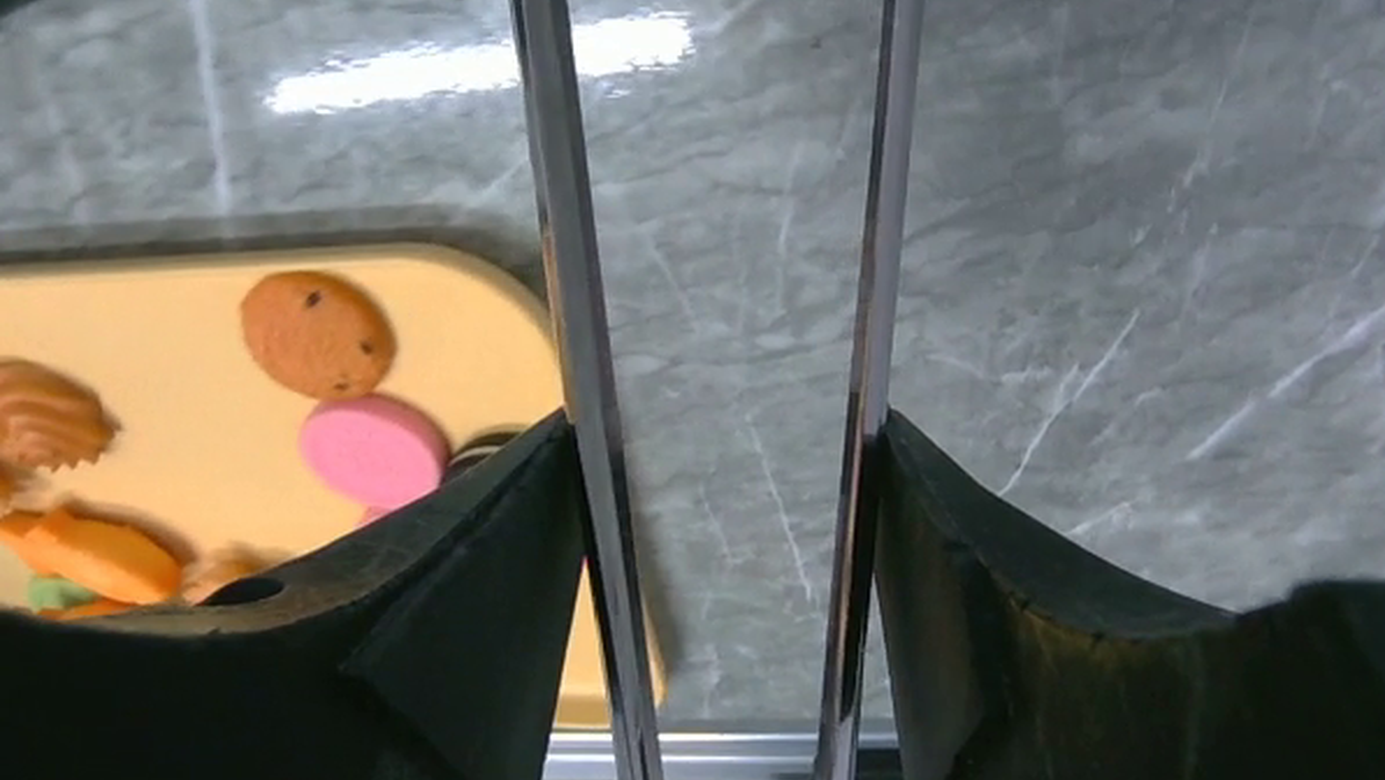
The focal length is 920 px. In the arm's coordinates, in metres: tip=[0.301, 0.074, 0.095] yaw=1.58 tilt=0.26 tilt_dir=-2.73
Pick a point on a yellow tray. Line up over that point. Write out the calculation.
Yellow tray: at (202, 458)
Spot straight below the gripper: (779, 177)
Offset right in the image ≈ -0.187 m
Offset up in the image ≈ -0.108 m
Image right, in the arm's axes = (cos(yaw), sin(yaw)) = (cos(1.58), sin(1.58)) = (-0.009, 1.000)
Image up, in the arm's axes = (-sin(yaw), cos(yaw)) = (-1.000, -0.009)
Move = offset right · image right + offset up · image up = -0.187 · (-0.009, 1.000) + (-0.108) · (-1.000, -0.009) = (0.110, -0.186) m
New position = tip + move = (0.301, 0.074) + (0.110, -0.186) = (0.411, -0.112) m
Length of the move = √(0.110² + (-0.186)²) = 0.216 m
Lined up already (within 0.02 m)? 0.216 ≥ 0.02, so no
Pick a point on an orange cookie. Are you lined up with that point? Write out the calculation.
Orange cookie: at (316, 335)
Spot straight below the gripper: (779, 177)
Offset right in the image ≈ -0.124 m
Offset up in the image ≈ -0.047 m
Image right, in the arm's axes = (cos(yaw), sin(yaw)) = (cos(1.58), sin(1.58)) = (-0.009, 1.000)
Image up, in the arm's axes = (-sin(yaw), cos(yaw)) = (-1.000, -0.009)
Move = offset right · image right + offset up · image up = -0.124 · (-0.009, 1.000) + (-0.047) · (-1.000, -0.009) = (0.048, -0.124) m
New position = tip + move = (0.301, 0.074) + (0.048, -0.124) = (0.349, -0.050) m
Length of the move = √(0.048² + (-0.124)²) = 0.133 m
Lined up (within 0.02 m)? 0.133 ≥ 0.02, so no
